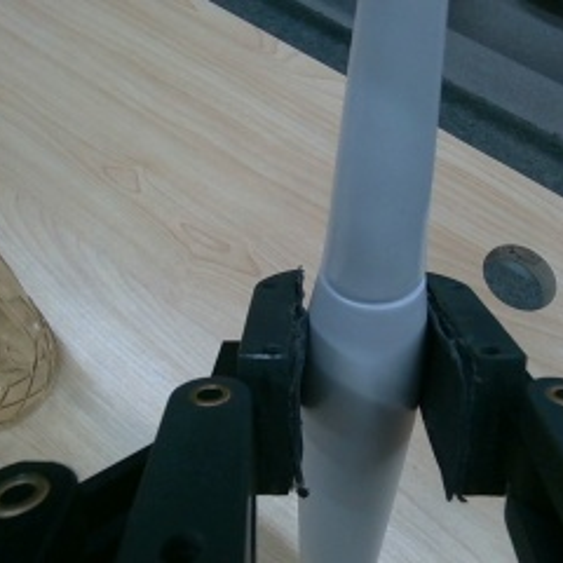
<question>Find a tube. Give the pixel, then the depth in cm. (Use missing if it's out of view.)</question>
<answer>385,177, 7.5cm</answer>
